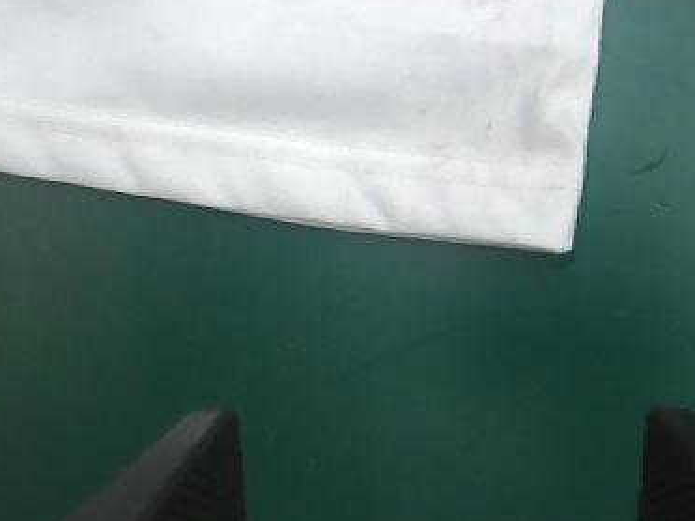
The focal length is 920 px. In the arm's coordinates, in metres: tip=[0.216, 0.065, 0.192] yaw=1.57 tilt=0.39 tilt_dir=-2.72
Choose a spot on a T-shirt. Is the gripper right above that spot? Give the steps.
T-shirt: pixel (307, 25)
Going straight down, the gripper lands at: (503, 355)
Gap right in the image ≈ -0.052 m
Gap up in the image ≈ 0.084 m
Image right, in the arm's axes = (cos(yaw), sin(yaw)) = (cos(1.57), sin(1.57)) = (0.001, 1.000)
Image up, in the arm's axes = (-sin(yaw), cos(yaw)) = (-1.000, 0.001)
Move = gap right × image right + gap up × image up = -0.052 × (0.001, 1.000) + 0.084 × (-1.000, 0.001) = (-0.084, -0.052) m
Goal = tip + move = (0.216, 0.065) + (-0.084, -0.052) = (0.132, 0.013) m
Distance to move = √((-0.084)² + (-0.052)²) = 0.099 m
Lined up (within 0.02 m)? 0.099 ≥ 0.02, so no
